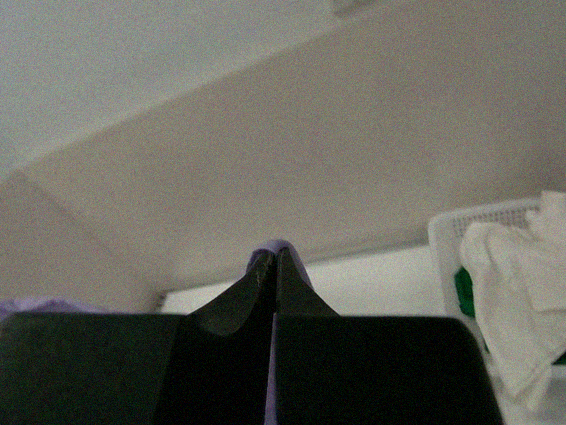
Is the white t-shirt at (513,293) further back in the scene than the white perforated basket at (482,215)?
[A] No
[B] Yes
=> A
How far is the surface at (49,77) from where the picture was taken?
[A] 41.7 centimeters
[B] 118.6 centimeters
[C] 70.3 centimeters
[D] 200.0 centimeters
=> C
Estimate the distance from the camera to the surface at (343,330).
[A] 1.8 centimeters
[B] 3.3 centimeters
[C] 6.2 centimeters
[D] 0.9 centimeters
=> B
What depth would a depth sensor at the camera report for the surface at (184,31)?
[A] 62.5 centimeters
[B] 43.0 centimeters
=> A
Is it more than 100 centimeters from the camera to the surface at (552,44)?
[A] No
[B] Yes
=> A
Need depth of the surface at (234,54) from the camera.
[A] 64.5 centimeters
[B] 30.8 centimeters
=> A
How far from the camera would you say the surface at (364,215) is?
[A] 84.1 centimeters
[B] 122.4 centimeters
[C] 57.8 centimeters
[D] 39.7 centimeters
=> A
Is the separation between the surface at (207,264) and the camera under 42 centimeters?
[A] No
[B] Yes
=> A
